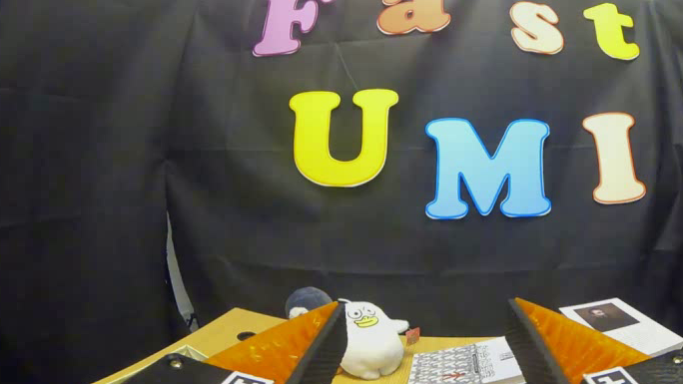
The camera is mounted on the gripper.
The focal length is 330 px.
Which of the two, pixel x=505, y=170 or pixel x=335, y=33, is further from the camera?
Pixel x=335, y=33 is deeper.
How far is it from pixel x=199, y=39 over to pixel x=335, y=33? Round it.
21 in
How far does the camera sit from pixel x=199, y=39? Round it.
Depth: 40 in.
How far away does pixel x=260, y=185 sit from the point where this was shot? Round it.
Roughly 39 in from the viewpoint.
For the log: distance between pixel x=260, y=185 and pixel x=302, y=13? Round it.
It comes to 26 in.
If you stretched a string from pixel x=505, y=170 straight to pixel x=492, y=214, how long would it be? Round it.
~6 in
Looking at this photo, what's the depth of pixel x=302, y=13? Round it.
37 in, roughly.
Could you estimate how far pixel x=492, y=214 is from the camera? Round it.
Around 32 in.
